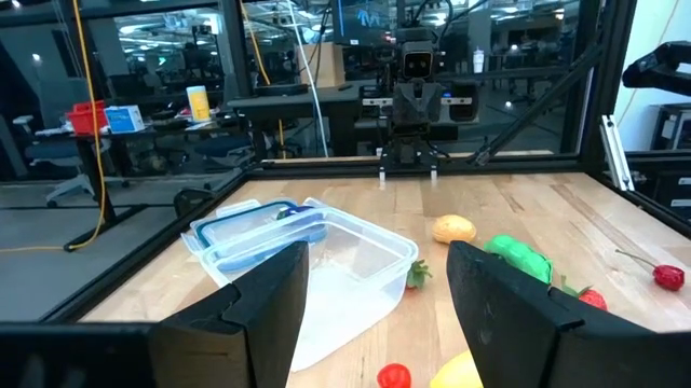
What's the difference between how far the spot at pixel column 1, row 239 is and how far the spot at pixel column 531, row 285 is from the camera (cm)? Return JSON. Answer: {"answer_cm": 246}
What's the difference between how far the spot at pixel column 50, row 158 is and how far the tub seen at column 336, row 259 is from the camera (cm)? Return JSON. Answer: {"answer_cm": 273}
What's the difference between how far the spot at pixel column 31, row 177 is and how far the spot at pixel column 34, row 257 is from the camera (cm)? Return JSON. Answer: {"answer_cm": 130}
